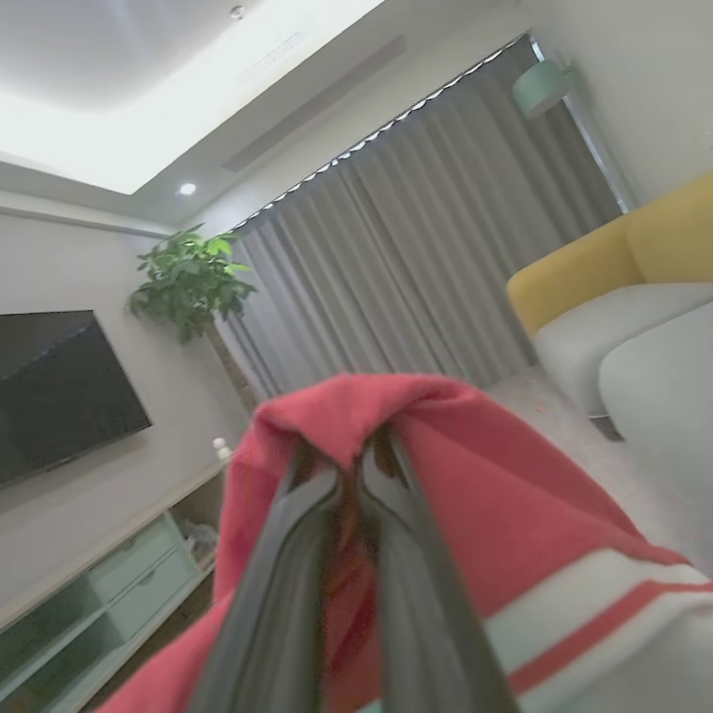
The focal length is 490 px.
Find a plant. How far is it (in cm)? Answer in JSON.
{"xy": [194, 290], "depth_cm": 311.8}
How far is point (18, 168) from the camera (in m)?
2.402
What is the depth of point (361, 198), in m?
3.627
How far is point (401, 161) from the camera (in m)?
3.522
